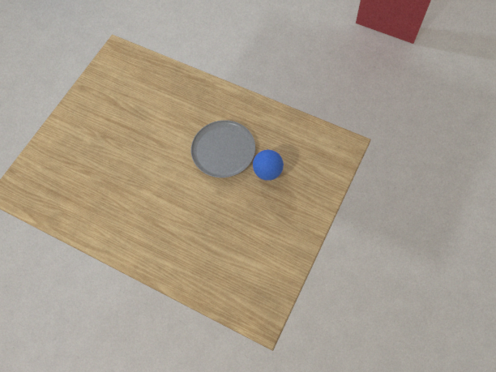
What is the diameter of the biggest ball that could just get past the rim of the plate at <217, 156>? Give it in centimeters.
14.3 cm

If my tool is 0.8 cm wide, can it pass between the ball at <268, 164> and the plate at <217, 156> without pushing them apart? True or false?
true

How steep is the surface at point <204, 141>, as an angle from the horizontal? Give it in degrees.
1 deg

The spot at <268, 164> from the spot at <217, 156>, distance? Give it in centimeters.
14.1 cm

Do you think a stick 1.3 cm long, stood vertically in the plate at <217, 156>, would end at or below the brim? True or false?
false

